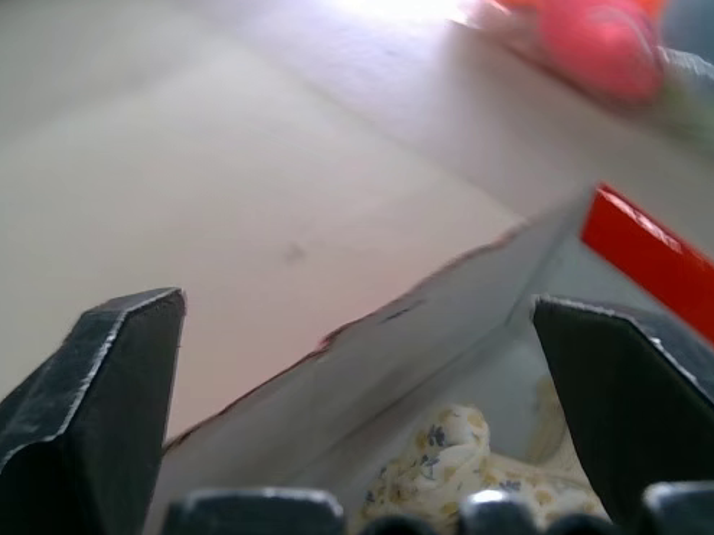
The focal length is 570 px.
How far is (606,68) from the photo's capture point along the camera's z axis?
313mm

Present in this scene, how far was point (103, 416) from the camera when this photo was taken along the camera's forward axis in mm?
61

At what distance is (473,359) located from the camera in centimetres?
20.9

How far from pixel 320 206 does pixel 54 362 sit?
0.612 ft

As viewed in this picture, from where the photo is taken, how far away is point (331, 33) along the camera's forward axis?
0.333 metres

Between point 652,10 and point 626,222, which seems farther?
point 652,10

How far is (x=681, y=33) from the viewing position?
0.282 meters

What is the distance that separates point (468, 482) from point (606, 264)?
0.250 feet

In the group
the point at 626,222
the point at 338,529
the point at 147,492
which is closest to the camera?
the point at 338,529

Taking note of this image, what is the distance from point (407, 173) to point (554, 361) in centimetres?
18.3

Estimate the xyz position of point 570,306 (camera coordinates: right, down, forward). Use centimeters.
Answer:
(3.4, 0.6, 9.1)

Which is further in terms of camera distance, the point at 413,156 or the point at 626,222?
the point at 413,156

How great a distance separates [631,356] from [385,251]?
163 millimetres

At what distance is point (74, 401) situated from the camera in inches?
2.29

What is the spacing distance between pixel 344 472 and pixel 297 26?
259 millimetres

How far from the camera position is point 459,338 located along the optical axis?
214 mm

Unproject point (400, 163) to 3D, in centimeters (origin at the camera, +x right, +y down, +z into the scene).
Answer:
(2.1, -5.0, 27.3)

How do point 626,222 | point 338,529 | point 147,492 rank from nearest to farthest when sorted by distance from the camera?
1. point 338,529
2. point 147,492
3. point 626,222

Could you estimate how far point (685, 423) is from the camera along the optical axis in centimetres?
6.5

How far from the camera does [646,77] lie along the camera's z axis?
0.987 ft

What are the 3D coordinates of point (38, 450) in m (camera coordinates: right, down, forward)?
(-0.032, 0.018, 0.054)

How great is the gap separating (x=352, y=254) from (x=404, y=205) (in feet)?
0.131

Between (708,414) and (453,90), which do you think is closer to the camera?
(708,414)
